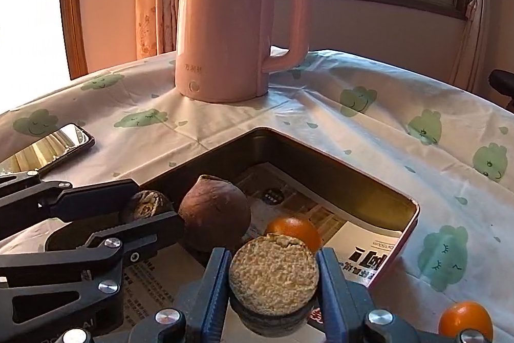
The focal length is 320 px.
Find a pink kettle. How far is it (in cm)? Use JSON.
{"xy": [225, 63], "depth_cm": 38.6}
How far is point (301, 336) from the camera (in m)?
0.163
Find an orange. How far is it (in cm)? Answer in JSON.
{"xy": [464, 315], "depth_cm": 14.5}
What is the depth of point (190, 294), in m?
0.093
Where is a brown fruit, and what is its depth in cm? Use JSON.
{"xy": [214, 211], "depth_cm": 18.6}
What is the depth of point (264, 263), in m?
0.108
